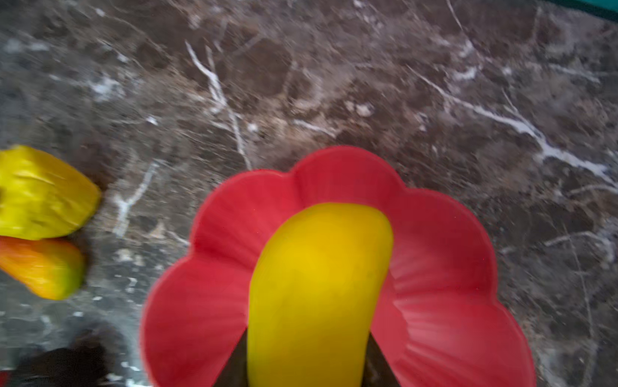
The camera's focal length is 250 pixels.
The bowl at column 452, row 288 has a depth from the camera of 190 millimeters.
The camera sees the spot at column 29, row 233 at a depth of 185 millimeters.
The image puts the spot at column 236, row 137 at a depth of 240 millimeters.
